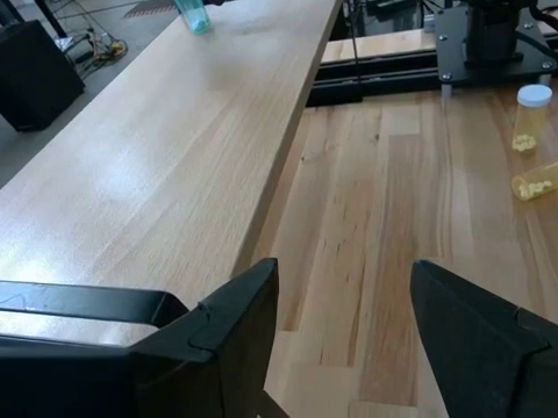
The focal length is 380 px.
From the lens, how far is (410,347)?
0.822ft

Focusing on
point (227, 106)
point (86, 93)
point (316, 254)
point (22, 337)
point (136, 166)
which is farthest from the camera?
point (86, 93)

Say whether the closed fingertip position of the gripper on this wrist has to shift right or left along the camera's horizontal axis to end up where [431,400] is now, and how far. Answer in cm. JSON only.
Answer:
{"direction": "right", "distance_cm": 7.4}

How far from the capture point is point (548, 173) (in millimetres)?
301

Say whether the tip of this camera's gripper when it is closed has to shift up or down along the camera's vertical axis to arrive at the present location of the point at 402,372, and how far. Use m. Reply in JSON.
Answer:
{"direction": "down", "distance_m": 0.089}

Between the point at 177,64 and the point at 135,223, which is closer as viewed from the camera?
the point at 135,223

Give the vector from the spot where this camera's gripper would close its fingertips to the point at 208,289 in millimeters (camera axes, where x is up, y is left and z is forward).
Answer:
(-13, 49, 48)

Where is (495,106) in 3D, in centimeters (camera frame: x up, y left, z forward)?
(11.4, -24.0, 39.3)

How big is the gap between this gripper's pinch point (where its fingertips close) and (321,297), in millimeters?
199

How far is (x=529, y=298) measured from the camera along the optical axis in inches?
9.70

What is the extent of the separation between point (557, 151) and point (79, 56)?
4004 millimetres

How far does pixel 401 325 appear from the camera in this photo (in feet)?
0.863

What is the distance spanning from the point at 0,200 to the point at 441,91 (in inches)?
17.28

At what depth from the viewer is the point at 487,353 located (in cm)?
6.5

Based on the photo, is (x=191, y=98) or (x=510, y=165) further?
(x=510, y=165)

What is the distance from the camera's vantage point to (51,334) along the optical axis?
165mm

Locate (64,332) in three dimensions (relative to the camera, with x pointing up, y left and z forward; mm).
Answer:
(-51, 88, 164)

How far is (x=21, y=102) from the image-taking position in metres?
2.670

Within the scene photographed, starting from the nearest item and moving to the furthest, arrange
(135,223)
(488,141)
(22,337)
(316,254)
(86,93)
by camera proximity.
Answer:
1. (22,337)
2. (135,223)
3. (316,254)
4. (488,141)
5. (86,93)

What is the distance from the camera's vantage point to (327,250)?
0.330 meters

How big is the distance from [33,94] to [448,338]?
3.240 meters

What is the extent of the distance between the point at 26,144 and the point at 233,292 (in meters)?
3.098

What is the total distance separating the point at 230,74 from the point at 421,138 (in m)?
0.217

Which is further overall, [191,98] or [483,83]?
[483,83]

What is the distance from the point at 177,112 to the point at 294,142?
0.204 m

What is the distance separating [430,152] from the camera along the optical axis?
37.6 cm

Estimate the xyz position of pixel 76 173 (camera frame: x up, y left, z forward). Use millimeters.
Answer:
(23, 129, 254)
